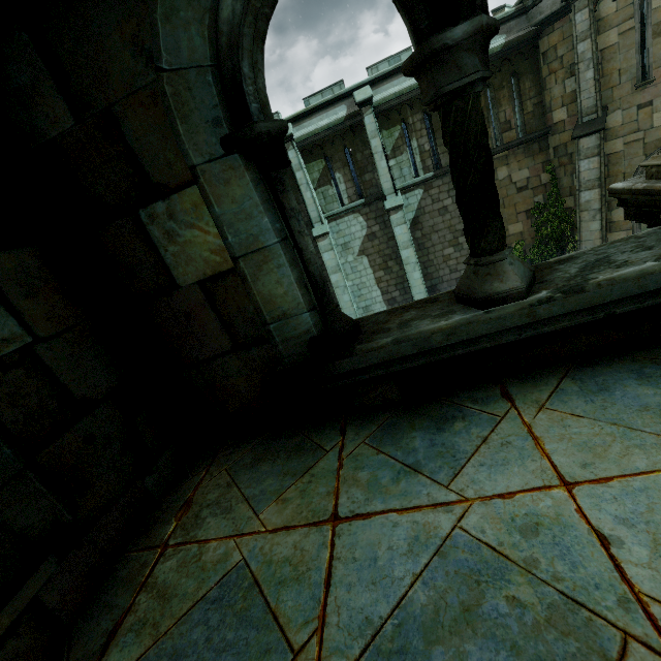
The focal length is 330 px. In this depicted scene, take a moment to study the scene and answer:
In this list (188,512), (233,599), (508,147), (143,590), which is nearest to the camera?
(233,599)

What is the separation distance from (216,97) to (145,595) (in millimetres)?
2108

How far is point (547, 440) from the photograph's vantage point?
1.34m

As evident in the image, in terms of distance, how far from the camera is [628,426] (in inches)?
50.1

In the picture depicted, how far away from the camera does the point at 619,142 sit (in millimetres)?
12477

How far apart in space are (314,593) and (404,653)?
0.34m

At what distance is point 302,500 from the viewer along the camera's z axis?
4.99ft

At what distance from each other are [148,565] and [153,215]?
165cm

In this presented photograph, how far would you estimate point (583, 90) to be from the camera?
12.3m

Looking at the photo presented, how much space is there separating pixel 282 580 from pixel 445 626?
582 mm

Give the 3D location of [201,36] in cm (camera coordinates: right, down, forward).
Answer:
(-52, -118, 133)

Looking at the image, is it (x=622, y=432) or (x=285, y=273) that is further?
(x=285, y=273)

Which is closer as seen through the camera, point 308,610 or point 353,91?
point 308,610

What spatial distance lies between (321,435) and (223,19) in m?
1.94

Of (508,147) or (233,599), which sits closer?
(233,599)

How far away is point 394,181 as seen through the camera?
1529 cm

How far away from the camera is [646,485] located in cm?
106

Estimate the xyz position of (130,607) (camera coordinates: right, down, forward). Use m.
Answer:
(-0.81, 1.13, 1.34)

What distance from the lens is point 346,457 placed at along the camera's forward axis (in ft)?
5.47

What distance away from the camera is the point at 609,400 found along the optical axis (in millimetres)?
1406

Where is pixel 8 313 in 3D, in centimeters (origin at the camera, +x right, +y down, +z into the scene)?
(-142, -8, 146)

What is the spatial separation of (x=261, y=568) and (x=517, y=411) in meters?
1.29

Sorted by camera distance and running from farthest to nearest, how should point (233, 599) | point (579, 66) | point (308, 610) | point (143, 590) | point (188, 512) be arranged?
point (579, 66) → point (188, 512) → point (143, 590) → point (233, 599) → point (308, 610)
